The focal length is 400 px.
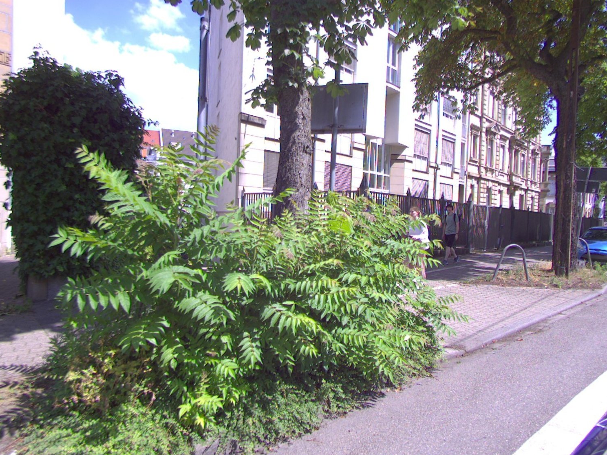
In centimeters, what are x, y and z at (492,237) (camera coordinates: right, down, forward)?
(845, 43, 1861)

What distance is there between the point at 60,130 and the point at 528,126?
22387 mm

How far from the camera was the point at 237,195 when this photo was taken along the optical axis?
9.80 ft

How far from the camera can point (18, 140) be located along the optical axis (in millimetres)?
4874

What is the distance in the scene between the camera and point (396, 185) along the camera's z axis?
2418 cm

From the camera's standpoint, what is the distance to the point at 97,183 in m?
28.0

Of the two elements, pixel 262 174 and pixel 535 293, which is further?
pixel 262 174

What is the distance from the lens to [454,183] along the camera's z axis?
2924 centimetres

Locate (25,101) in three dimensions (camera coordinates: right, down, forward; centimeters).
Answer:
(-352, -153, 494)

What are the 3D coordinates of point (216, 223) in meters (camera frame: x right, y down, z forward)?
(-0.67, -0.03, 3.10)

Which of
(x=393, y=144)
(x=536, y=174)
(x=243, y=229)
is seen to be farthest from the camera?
(x=536, y=174)

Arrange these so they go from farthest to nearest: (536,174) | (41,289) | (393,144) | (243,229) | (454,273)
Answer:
1. (536,174)
2. (393,144)
3. (454,273)
4. (41,289)
5. (243,229)

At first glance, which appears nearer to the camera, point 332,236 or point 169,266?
point 169,266

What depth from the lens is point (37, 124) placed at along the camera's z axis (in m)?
4.95

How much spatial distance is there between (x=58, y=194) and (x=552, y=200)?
59.7 m

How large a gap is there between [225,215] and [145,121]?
4324mm

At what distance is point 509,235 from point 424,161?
780cm

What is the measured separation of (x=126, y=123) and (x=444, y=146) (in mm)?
24610

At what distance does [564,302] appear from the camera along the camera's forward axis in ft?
25.9

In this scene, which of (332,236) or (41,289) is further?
(41,289)

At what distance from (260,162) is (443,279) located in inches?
354

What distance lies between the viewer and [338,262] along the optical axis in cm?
380

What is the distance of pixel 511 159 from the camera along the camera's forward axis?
37685 millimetres
